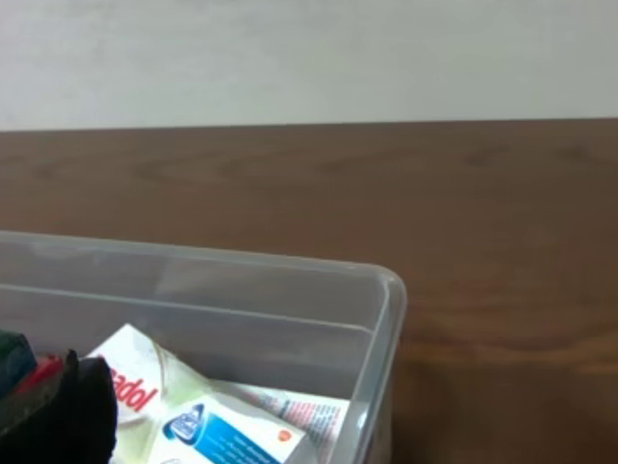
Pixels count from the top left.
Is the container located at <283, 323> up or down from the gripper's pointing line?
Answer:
Go down.
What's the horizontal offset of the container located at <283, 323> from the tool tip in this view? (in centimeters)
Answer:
Estimate: 5.2 cm to the left.
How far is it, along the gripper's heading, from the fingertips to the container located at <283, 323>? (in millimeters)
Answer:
About 145 mm.
